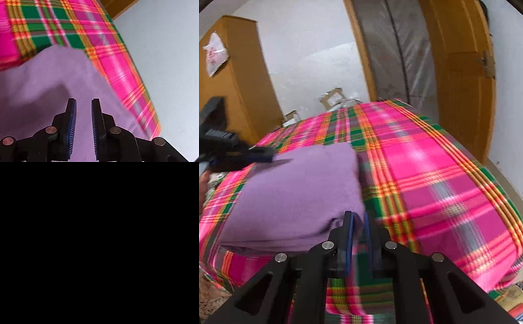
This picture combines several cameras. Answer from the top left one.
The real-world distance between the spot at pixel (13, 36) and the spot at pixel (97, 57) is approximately 0.182m.
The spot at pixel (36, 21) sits 0.222m from the camera.
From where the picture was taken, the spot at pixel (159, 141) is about 0.069m away.
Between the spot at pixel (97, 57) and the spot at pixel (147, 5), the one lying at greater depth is the spot at pixel (147, 5).
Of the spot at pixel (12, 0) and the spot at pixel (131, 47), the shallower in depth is the spot at pixel (12, 0).
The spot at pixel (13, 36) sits 0.180m from the camera.
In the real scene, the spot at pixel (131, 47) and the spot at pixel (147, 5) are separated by 0.431m, point to point.
